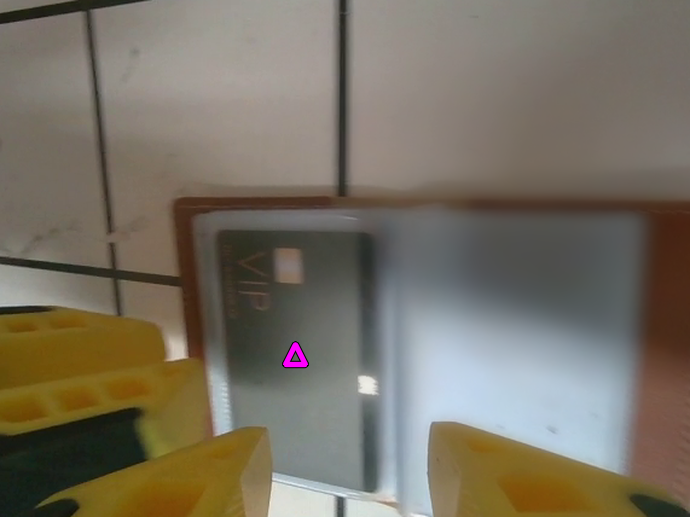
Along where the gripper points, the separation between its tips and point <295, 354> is 60 millimetres.
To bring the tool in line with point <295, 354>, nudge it left.
